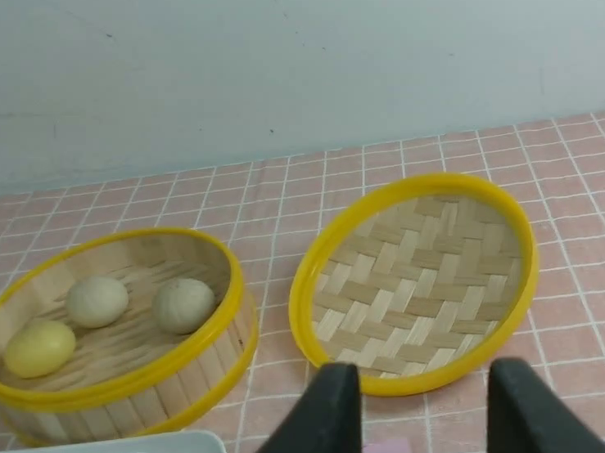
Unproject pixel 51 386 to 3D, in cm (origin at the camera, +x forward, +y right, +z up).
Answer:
(64.4, -20.5, -13.2)

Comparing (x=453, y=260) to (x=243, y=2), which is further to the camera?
(x=243, y=2)

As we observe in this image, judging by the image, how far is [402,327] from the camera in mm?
620

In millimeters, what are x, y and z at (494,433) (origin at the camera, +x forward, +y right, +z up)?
(105, 28, -30)

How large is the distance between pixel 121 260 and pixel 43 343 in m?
0.135

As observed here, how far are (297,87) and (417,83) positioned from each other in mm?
144

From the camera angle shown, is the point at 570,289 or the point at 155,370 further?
the point at 570,289

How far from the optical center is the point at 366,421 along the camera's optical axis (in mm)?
562

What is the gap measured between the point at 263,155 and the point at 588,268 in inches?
18.29

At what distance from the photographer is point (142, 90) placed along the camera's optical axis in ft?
3.050

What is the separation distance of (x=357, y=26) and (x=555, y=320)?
16.58 inches

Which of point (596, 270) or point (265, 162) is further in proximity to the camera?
point (265, 162)

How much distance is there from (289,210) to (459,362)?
34.6 cm

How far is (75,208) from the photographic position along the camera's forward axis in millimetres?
968

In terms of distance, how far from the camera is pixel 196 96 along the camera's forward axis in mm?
927

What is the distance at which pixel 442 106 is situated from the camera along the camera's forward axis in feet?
2.932

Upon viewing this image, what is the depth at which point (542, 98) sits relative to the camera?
0.870m

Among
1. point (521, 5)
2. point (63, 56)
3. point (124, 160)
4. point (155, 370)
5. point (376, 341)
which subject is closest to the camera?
point (155, 370)

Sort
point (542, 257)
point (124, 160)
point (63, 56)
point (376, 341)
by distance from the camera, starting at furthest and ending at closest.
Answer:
point (124, 160) → point (63, 56) → point (542, 257) → point (376, 341)

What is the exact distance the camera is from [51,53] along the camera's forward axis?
0.913 meters

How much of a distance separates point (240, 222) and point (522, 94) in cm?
36.8

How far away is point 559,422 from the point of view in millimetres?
90

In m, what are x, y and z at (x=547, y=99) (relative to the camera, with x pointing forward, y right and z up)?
(0.869, 0.294, 0.154)
